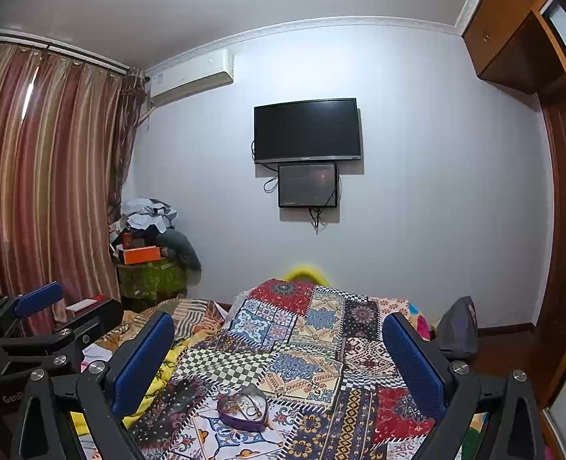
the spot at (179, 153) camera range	1.95 m.
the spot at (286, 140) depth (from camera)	1.62 m.
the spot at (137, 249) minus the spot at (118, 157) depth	-0.35 m.
